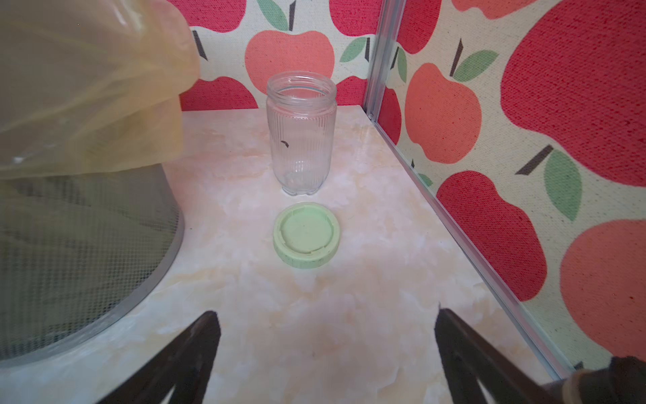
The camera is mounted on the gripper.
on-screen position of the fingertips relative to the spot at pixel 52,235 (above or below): below
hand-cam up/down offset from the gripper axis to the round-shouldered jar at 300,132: up: 3.5 cm
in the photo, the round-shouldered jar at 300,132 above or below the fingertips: above
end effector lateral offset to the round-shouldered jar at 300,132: left: 2.8 cm
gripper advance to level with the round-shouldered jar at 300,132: 18.4 cm
